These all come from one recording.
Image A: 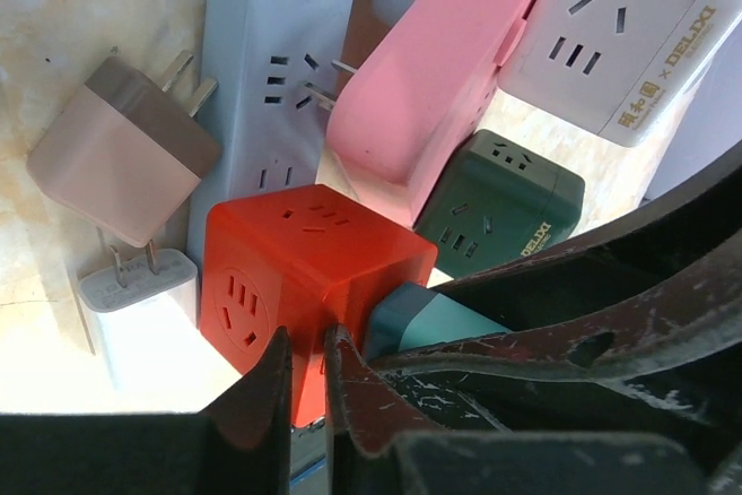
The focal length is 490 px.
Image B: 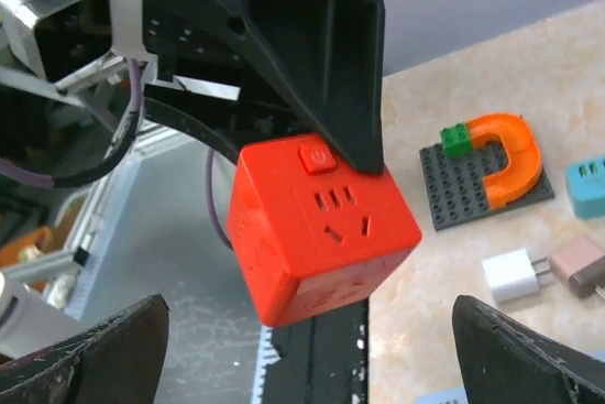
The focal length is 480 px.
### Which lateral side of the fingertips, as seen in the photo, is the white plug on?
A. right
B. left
A

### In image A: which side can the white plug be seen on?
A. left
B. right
B

